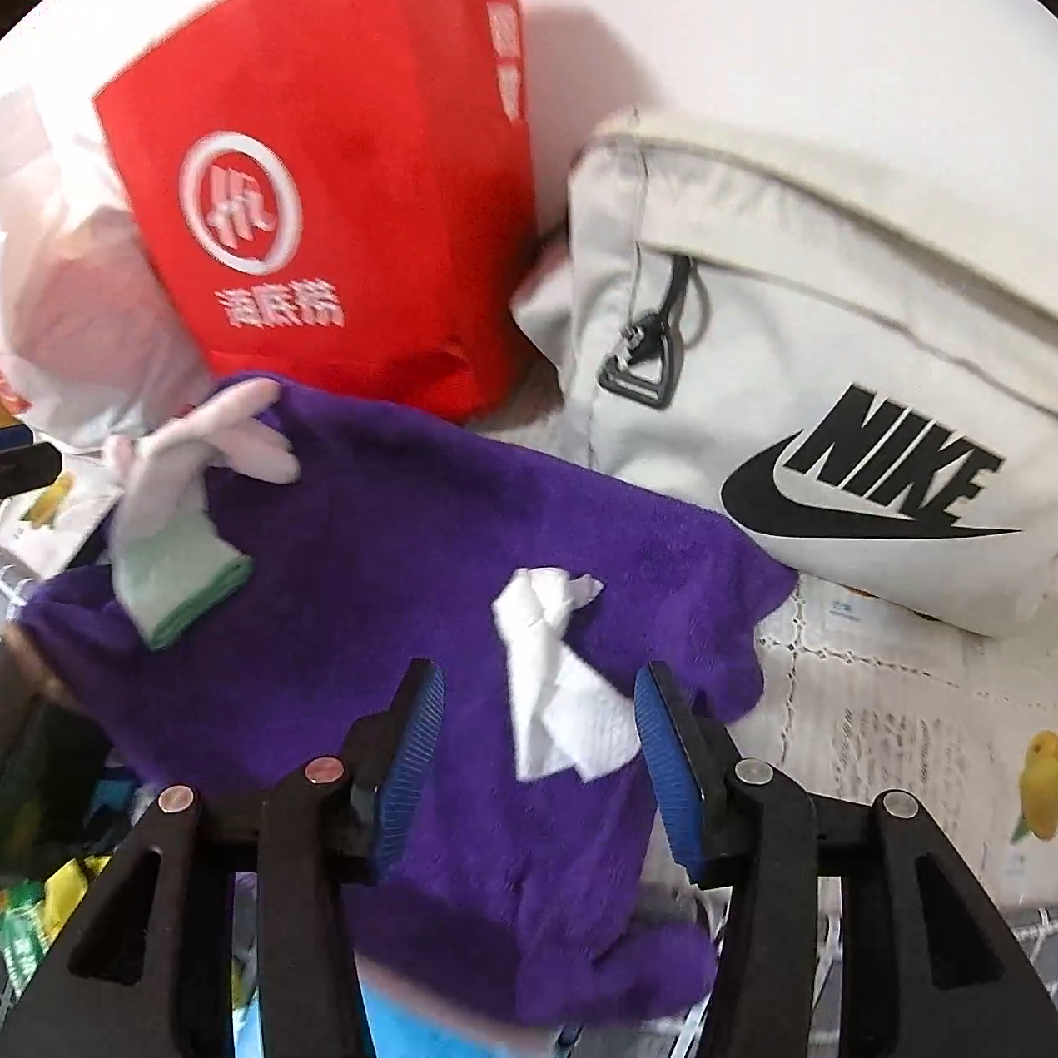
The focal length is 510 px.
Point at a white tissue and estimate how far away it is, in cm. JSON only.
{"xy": [571, 722], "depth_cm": 17.7}
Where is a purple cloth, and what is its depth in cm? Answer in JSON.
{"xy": [409, 519], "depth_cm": 25.2}
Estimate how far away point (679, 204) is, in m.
0.16
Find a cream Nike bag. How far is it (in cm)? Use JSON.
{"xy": [793, 338], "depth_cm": 16.2}
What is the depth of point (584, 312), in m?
0.21
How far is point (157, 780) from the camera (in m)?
0.15
